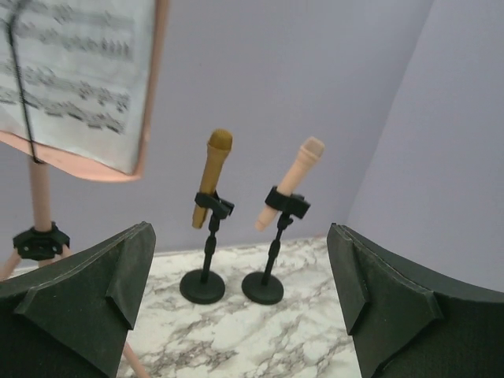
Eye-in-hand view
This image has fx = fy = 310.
How distant is the tripod leg at 9,265 from the gripper fingertips in inches? Round it. Number only.
Answer: 16
